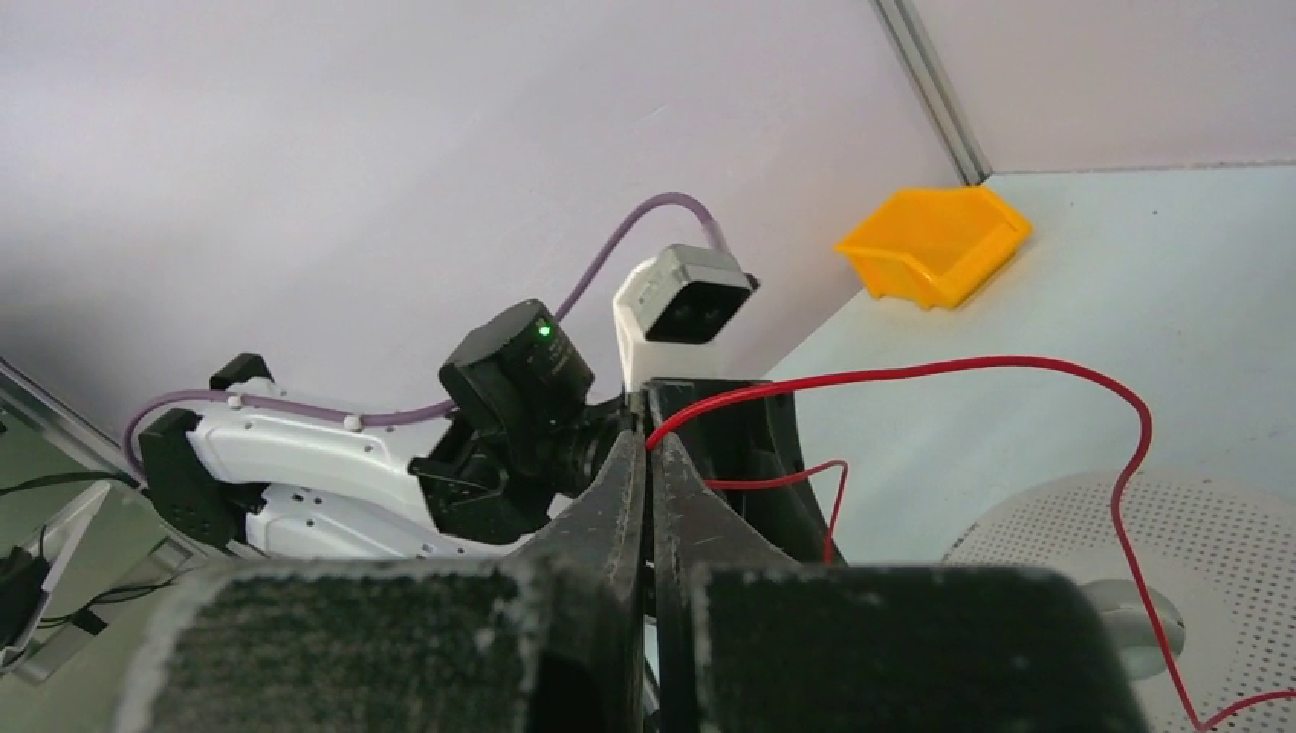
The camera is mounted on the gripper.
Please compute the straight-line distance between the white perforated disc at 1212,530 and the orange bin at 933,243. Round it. approx. 20 inches
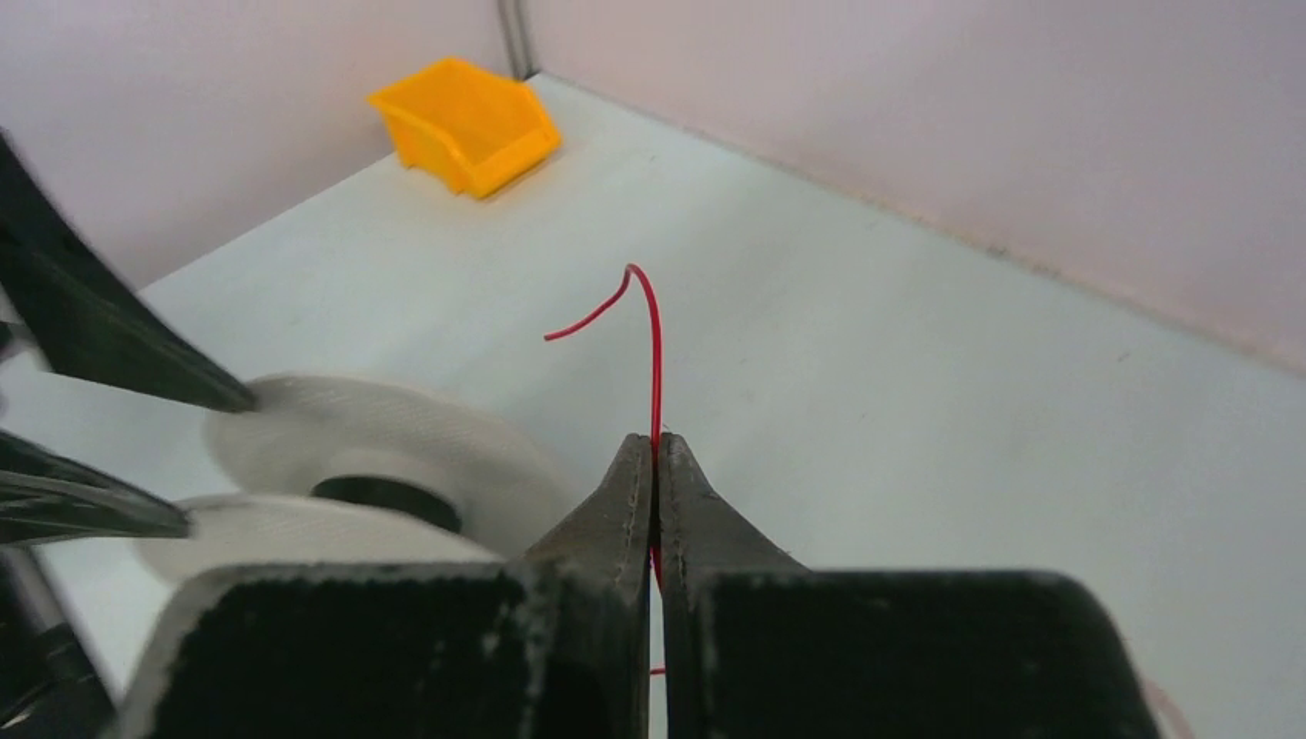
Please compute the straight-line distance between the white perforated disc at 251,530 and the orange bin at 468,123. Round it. approx. 24 inches
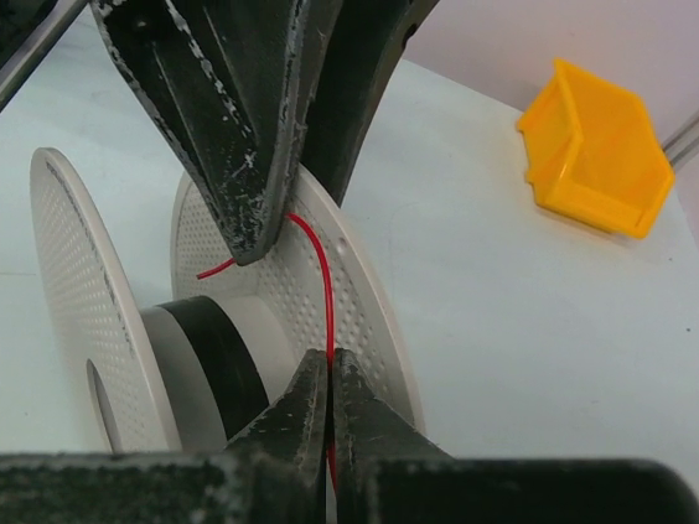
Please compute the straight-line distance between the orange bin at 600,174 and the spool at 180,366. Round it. approx. 23 inches
